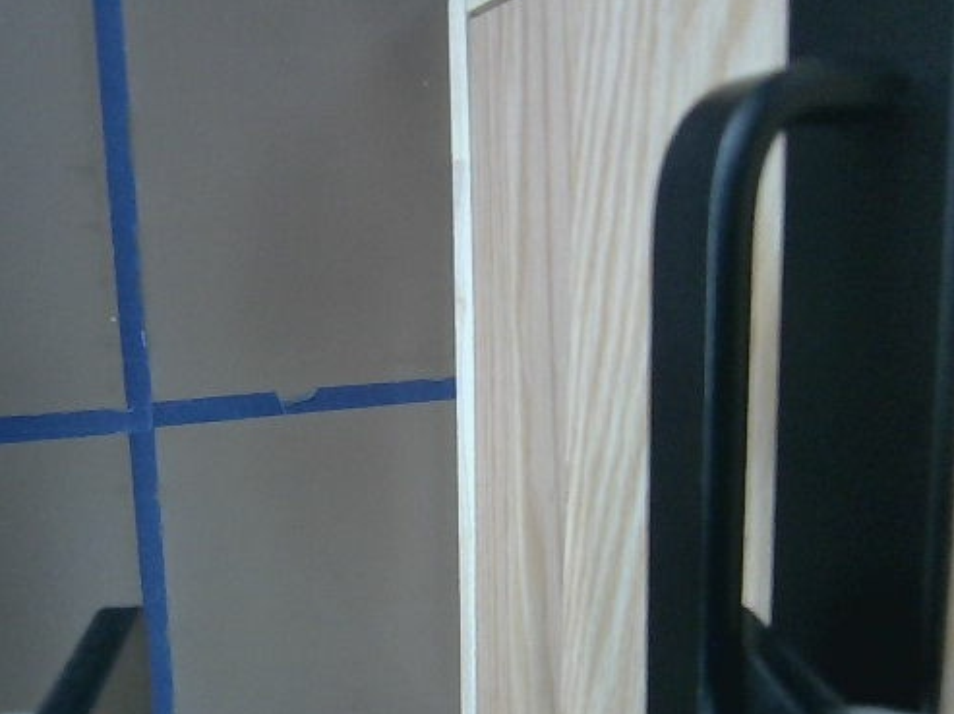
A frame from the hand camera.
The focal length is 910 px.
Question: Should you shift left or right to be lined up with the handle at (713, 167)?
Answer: My answer: right.

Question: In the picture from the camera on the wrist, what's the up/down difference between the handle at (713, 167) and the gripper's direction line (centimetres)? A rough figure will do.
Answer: Should be 8cm up.

